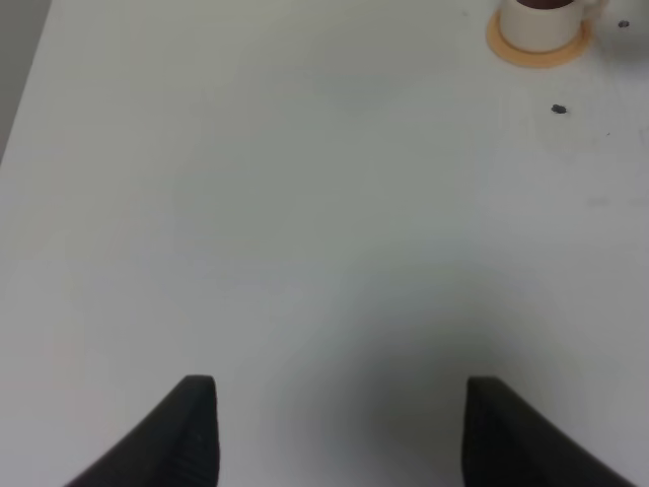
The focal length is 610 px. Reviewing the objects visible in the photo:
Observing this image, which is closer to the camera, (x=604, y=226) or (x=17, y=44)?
(x=604, y=226)

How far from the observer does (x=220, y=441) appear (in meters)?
0.105

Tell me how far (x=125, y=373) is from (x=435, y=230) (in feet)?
0.650

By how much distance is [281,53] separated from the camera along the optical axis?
456 mm

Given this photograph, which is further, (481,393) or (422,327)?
(422,327)

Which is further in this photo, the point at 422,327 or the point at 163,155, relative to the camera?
the point at 163,155

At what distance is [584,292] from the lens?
12.91 inches

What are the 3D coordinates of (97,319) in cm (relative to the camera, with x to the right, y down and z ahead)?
(-14.1, 4.5, 37.8)

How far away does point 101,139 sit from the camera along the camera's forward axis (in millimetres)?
448

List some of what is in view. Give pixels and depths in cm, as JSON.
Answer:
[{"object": "cup", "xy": [542, 28], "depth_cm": 38.8}, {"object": "orange coaster", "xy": [536, 60], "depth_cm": 40.4}]

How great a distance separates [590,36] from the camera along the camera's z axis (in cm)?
40.9

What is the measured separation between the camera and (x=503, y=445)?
3.80 inches

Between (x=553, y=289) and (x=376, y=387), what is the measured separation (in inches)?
4.26

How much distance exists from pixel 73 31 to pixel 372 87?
26.7cm

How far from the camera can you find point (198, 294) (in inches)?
14.64

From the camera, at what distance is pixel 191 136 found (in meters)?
0.433

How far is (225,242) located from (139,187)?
0.082 meters

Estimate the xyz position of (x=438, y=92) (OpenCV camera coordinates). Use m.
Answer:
(0.072, -0.101, 0.411)
